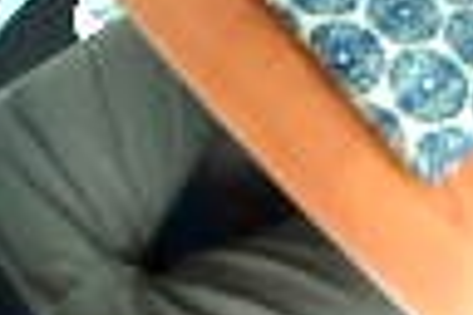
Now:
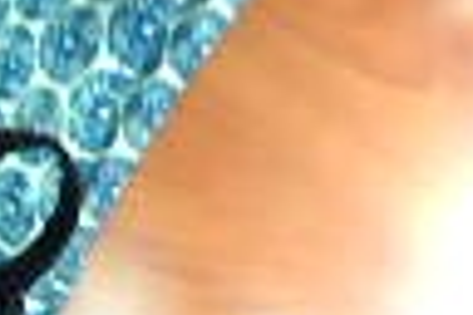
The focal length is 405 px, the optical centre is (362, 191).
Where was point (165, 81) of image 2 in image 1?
out of view
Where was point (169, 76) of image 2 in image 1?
out of view
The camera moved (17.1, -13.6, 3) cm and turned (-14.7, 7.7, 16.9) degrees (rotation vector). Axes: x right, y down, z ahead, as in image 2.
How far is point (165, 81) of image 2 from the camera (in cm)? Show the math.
Same point in image 1: out of view, so can't triangulate
Depth by eye ≈ 15.8 cm
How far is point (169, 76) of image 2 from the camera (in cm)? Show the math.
Same point in image 1: out of view, so can't triangulate
Depth by eye ≈ 15.8 cm
